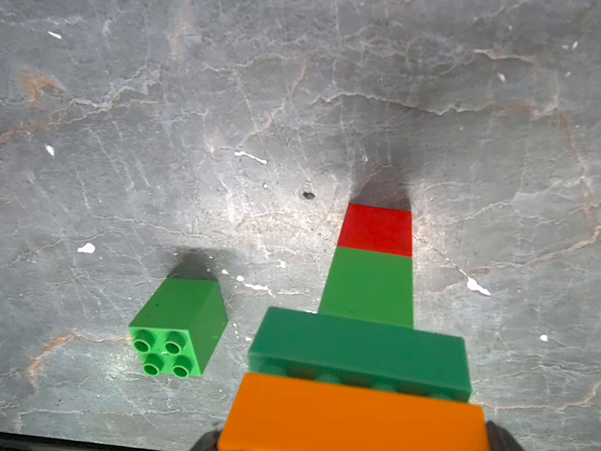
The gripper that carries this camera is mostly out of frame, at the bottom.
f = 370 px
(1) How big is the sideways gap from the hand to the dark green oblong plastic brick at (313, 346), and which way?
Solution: 1.3 cm to the left.
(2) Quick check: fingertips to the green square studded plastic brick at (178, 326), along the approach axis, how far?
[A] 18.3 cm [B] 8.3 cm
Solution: [B]
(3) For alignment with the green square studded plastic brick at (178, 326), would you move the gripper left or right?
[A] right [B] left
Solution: [B]
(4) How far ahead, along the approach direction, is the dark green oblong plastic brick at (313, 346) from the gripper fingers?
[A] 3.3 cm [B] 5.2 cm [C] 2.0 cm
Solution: [C]
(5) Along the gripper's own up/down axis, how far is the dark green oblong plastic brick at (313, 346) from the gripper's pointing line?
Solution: 1.4 cm up.
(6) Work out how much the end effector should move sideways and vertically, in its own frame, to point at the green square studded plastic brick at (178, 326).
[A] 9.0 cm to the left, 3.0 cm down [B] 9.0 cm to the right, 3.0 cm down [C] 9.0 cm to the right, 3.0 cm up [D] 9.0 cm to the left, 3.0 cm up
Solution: [A]
